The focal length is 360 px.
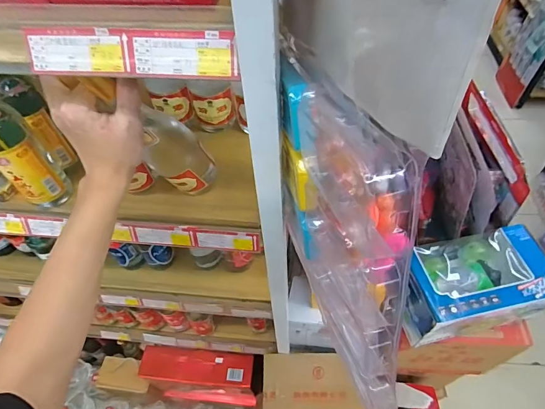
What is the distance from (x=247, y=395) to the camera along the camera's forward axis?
1224 millimetres

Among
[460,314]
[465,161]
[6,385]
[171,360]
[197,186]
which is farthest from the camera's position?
[171,360]

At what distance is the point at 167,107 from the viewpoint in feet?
2.058

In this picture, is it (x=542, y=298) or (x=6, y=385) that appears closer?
(x=6, y=385)

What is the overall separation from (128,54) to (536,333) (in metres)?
1.975

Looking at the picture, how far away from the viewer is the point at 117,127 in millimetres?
388

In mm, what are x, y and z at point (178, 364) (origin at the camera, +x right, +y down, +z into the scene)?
(-294, 497, 1133)

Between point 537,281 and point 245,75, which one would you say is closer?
point 245,75

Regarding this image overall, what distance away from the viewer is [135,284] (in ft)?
2.796

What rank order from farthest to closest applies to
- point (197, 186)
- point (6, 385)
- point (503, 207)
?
point (503, 207)
point (197, 186)
point (6, 385)

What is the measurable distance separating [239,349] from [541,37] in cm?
255.6

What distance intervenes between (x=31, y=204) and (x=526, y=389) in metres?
1.974

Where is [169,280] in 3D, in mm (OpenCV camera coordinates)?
(-238, 175, 844)

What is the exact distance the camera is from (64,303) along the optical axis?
1.257 feet

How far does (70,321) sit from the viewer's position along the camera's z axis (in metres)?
0.384

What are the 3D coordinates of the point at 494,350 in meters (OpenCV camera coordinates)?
(0.533, 0.351, 0.865)

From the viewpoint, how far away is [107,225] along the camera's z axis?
0.418m

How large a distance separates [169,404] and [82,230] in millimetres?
1189

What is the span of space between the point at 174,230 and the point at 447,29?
0.469 m

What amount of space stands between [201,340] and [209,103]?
0.697m

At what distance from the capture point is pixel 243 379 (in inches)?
41.91

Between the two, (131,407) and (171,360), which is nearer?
(171,360)

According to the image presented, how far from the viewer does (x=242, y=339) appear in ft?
3.380
